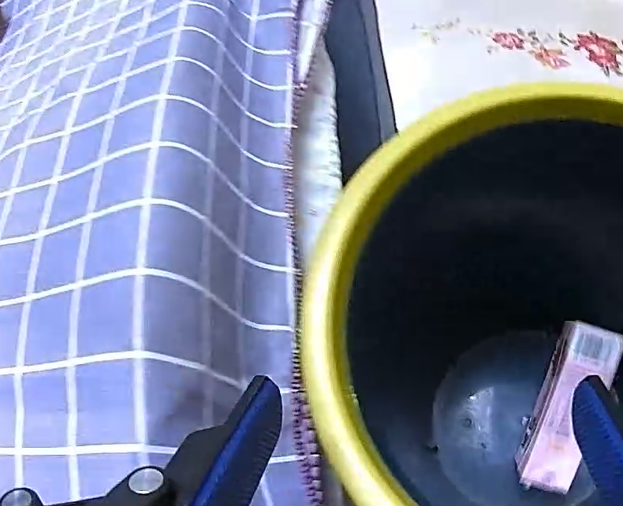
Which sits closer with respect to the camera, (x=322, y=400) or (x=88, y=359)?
(x=88, y=359)

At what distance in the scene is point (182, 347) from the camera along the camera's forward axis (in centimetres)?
14.4

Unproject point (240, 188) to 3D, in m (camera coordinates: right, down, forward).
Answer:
(-0.032, -0.028, 0.211)

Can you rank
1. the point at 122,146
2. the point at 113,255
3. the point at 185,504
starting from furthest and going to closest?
the point at 122,146 > the point at 113,255 > the point at 185,504

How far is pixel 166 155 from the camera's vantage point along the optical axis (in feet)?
0.582

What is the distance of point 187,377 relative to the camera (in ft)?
0.460

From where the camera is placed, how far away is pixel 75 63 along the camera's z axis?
240 millimetres

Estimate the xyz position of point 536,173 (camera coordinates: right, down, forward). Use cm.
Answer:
(11.4, -4.2, 22.8)

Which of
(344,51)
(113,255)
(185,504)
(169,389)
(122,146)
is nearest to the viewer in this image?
(185,504)

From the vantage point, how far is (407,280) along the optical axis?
0.240 m

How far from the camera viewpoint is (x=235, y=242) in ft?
0.643

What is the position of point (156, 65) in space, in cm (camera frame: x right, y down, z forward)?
(-7.7, -8.6, 21.1)

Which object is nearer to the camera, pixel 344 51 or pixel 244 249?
pixel 244 249

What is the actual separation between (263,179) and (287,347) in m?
0.080

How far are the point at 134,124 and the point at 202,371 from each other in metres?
0.107

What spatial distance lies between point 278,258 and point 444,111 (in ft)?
0.329

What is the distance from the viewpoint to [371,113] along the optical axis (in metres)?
0.502

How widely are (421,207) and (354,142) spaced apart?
0.314m

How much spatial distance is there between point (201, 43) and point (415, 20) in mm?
1002

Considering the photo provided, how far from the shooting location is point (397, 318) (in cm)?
23.9

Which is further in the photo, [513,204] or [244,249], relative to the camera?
[513,204]

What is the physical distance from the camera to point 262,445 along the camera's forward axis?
0.337 feet

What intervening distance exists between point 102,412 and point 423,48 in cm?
103.7
